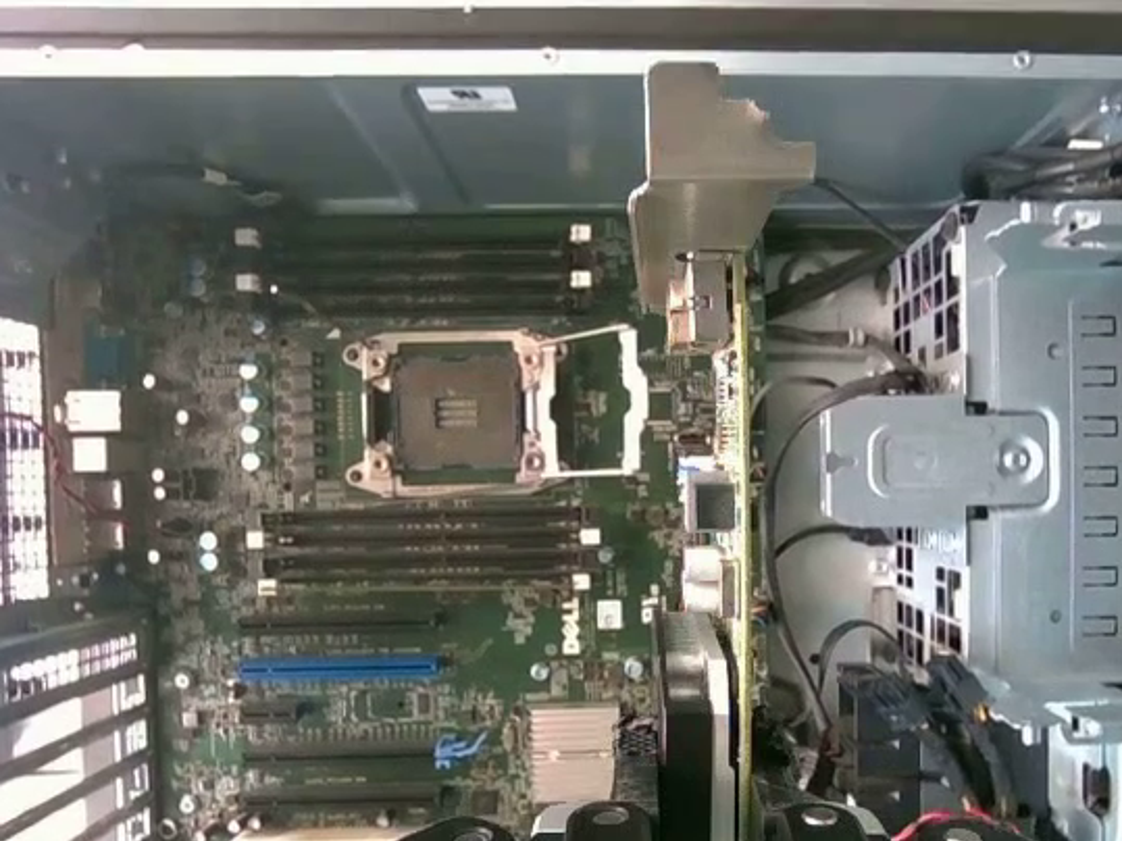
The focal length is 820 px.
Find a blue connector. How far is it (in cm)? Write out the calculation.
Position in the image: (257, 667)
Edge pixels: (238, 668), (438, 668)
Size in pixels = 438 - 238 = 200 px
Real size ≈ 9.2 cm
Distance = focal length · real size / size in pixels = 820 · 9.2 / 200 = 37.7 cm
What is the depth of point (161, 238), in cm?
37.1
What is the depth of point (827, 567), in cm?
39.8
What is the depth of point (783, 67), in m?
0.235
